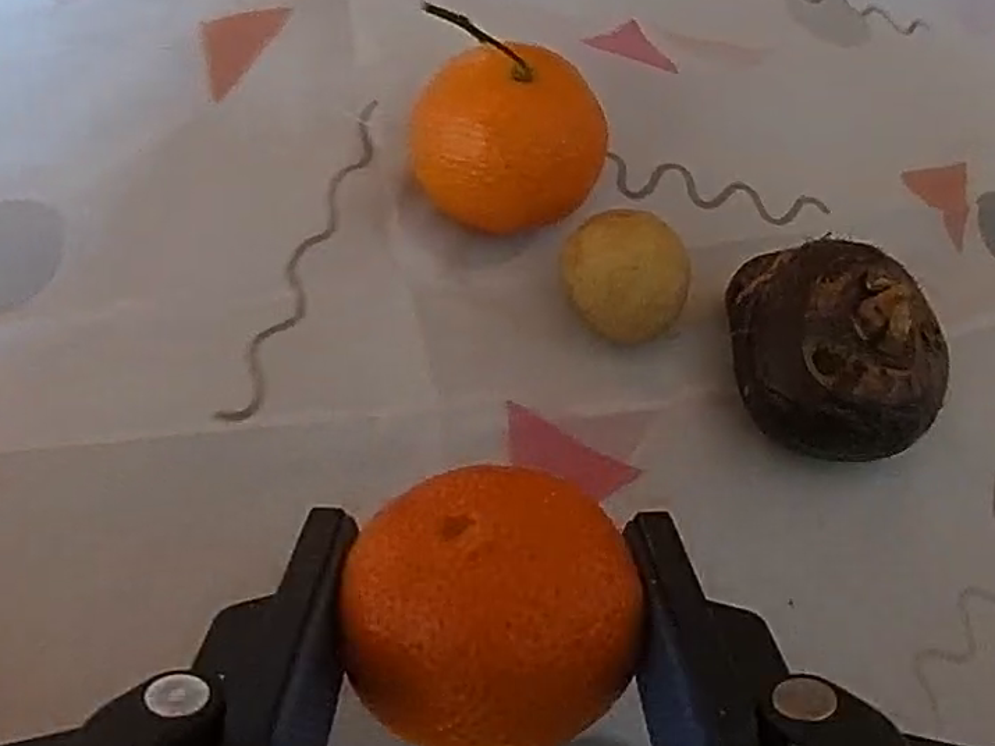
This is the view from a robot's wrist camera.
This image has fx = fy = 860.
Q1. I want to know how far the orange at (494, 614) is from the small yellow fruit at (626, 276). Report lengths in cm.
A1. 8.1

Q2. Which is farther away in this picture, the orange or the small yellow fruit?
A2. small yellow fruit

Q3. How much is the width of the small yellow fruit? Report lengths in cm.
A3. 2.5

